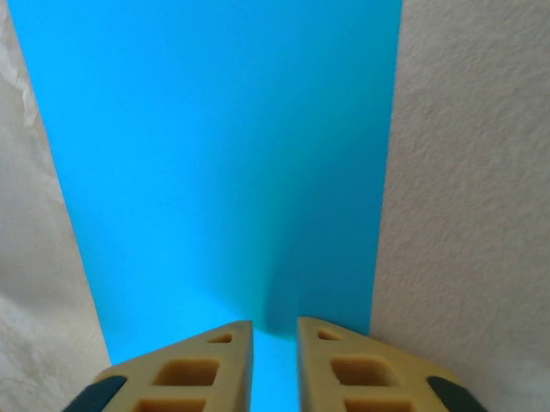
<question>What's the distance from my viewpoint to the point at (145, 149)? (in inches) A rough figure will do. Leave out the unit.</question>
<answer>4</answer>
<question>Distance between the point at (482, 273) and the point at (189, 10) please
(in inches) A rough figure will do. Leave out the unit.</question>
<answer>3</answer>
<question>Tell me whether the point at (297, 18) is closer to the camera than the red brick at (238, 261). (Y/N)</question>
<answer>no red brick in this image</answer>
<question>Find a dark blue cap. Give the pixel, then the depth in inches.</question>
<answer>no dark blue cap visible</answer>
